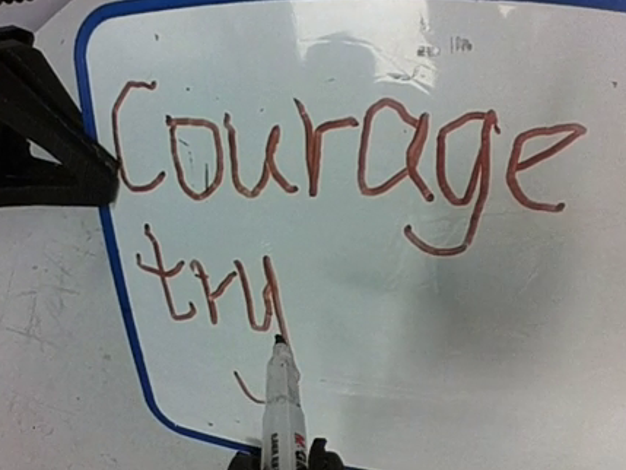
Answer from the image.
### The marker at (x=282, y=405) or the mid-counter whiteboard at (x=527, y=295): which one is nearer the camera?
The marker.

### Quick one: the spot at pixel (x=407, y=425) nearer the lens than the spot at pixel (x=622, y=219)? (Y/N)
N.

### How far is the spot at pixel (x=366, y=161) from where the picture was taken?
About 159 mm.

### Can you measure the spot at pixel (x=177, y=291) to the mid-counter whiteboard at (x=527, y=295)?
About 137 mm.

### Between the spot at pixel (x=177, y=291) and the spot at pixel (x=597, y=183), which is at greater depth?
The spot at pixel (x=177, y=291).

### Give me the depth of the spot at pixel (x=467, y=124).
About 144 mm.

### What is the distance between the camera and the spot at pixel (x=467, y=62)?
About 137 mm.

